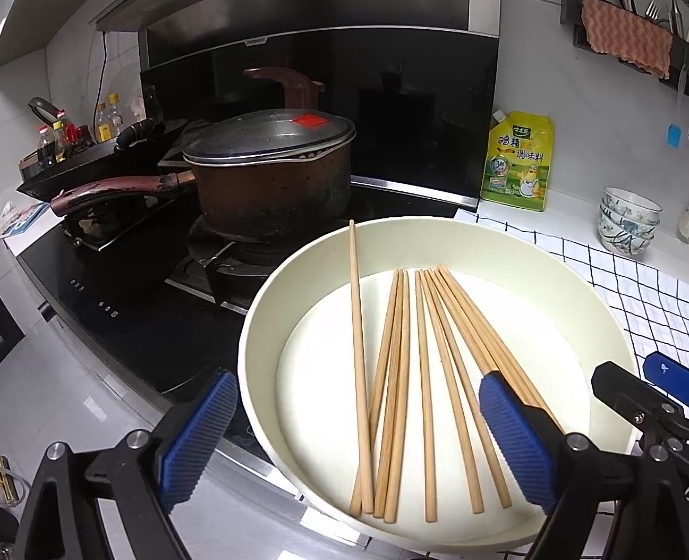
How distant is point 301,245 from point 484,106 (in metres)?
0.363

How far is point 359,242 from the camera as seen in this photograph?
30.7cm

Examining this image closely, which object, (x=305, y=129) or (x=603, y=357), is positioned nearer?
(x=603, y=357)

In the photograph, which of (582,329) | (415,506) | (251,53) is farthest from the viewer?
(251,53)

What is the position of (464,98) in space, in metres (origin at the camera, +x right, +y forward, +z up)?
(0.185, 0.427, 0.286)

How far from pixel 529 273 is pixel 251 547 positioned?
3.124 feet

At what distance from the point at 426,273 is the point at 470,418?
15.9 cm

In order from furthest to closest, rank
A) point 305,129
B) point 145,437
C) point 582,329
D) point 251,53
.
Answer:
point 251,53 → point 305,129 → point 582,329 → point 145,437

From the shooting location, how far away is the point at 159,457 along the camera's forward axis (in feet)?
0.208

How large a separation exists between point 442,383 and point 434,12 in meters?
0.510

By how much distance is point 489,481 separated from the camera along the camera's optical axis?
6.49 inches

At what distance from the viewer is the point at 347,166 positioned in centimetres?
33.4

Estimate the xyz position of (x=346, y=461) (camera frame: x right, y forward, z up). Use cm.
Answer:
(0.0, 18.4, -11.6)

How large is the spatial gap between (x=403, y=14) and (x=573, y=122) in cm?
34.4

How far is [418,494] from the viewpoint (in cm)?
16.3

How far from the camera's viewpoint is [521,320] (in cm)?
27.5

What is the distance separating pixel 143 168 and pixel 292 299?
35.0 cm

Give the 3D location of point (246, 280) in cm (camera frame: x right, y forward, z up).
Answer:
(-9.6, 31.1, 0.0)

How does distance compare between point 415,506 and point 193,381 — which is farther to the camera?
point 193,381

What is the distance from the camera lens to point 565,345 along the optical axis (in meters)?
0.248

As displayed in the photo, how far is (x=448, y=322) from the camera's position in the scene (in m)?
0.272

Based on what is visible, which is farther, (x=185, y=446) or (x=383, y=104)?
(x=383, y=104)

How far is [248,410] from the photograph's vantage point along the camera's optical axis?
0.154 meters
